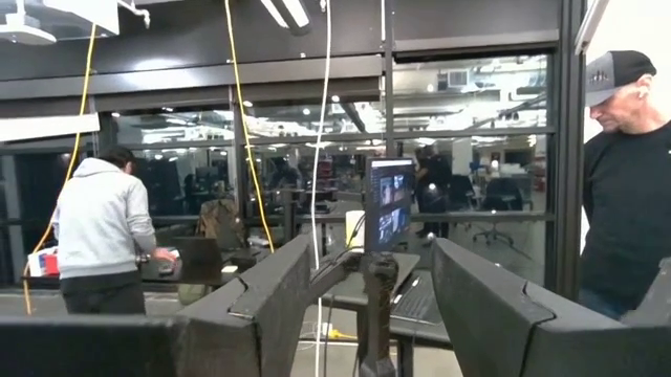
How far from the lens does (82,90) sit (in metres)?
3.33

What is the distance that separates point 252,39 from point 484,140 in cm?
257.5

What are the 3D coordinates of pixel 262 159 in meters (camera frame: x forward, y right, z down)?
(3.499, -0.783, -0.332)

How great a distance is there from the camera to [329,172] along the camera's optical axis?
3.60 m

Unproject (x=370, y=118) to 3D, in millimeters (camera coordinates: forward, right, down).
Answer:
(3533, 333, -760)

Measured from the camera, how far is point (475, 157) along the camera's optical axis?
11.645 feet

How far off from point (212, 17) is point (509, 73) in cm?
302.6

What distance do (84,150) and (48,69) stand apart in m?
0.83

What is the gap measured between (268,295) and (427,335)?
1152 mm

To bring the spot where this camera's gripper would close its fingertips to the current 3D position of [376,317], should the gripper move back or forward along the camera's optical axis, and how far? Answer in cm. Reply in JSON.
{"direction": "forward", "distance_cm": 65.3}

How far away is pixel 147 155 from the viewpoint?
357.1cm

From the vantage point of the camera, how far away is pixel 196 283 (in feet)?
7.34

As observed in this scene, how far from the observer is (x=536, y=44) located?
315.9 cm

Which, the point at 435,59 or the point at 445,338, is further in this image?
the point at 435,59

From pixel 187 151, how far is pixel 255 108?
85.3cm

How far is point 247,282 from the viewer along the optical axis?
7.3cm

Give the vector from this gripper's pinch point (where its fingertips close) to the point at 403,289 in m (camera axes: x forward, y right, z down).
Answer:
(1.332, 0.264, 0.397)

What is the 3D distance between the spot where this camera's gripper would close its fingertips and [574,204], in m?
0.69

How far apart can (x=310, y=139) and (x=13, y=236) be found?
3.41 m

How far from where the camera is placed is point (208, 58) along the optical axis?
3343 mm

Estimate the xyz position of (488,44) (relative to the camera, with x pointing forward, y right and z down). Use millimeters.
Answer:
(3167, 1406, -1388)

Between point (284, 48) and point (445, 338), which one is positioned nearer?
point (445, 338)

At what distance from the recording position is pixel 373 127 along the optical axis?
11.609 ft

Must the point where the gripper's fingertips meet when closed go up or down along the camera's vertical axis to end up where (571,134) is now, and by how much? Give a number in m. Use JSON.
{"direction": "up", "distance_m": 0.128}
